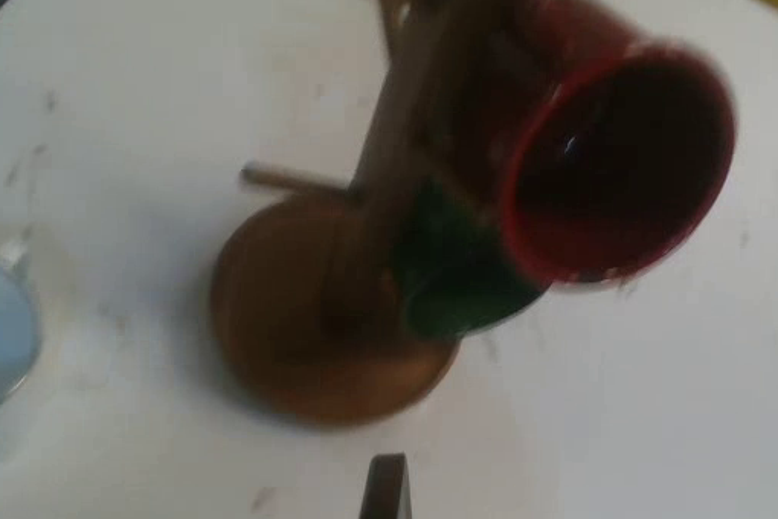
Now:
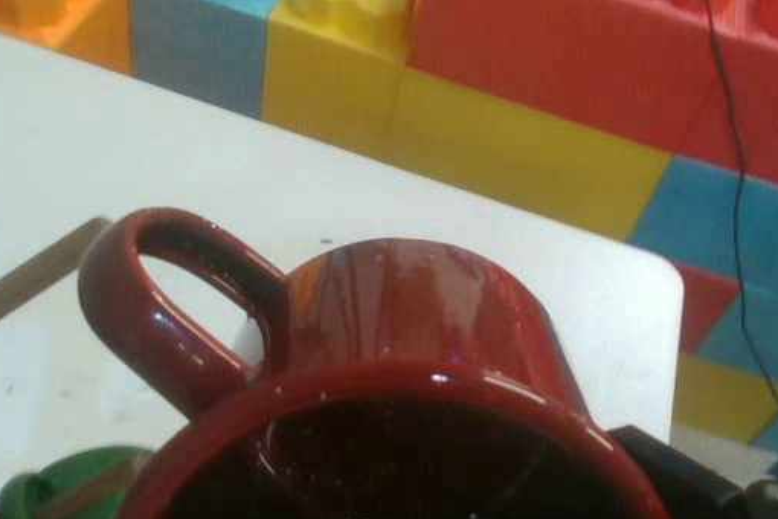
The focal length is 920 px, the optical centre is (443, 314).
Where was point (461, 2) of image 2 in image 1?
out of view
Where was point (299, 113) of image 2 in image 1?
out of view
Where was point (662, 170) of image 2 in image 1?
out of view
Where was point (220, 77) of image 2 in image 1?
out of view
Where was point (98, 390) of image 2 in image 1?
hidden
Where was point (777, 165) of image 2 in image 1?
out of view
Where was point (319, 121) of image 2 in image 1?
out of view
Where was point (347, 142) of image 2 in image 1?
out of view
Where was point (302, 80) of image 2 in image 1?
out of view
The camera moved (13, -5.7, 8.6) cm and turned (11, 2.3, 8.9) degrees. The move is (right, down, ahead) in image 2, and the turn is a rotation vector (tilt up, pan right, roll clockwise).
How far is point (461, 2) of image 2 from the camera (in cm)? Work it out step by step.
In image 1: out of view, so can't triangulate
Depth ≈ 89.6 cm
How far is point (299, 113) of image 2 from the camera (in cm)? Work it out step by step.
In image 1: out of view, so can't triangulate
Depth ≈ 104.2 cm
